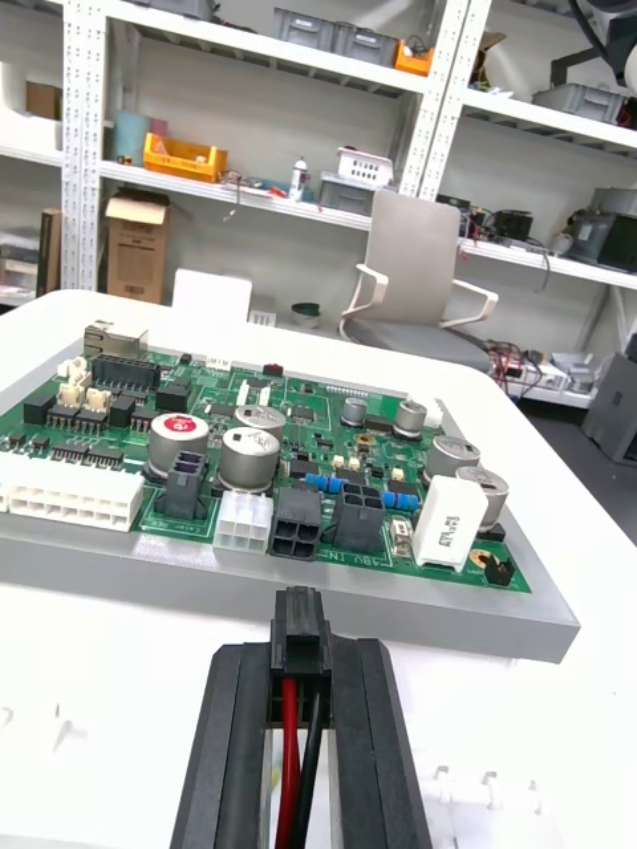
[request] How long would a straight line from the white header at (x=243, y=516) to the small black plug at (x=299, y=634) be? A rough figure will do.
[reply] roughly 5 centimetres
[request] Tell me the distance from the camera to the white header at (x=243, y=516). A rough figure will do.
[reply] roughly 14 centimetres
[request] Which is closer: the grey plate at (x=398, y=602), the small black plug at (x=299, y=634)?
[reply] the small black plug
